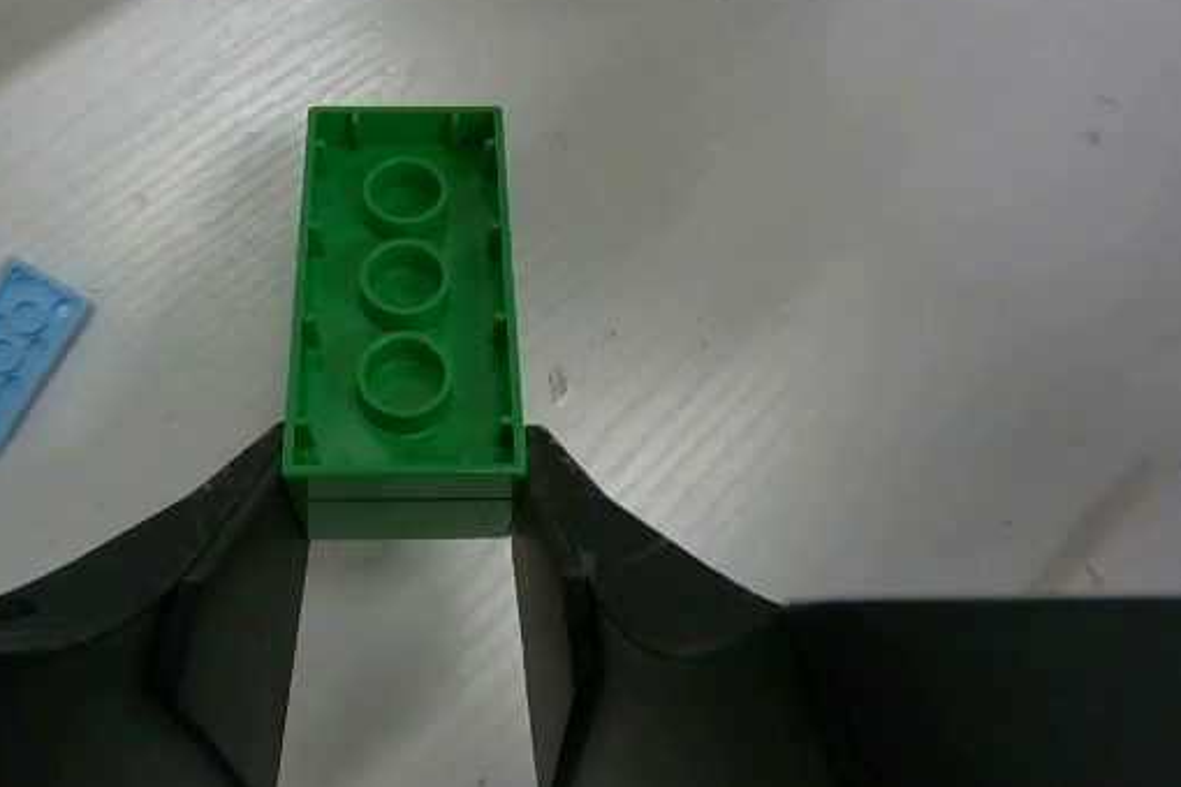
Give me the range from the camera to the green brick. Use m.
0.131

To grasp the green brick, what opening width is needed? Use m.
0.032

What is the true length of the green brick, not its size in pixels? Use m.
0.067

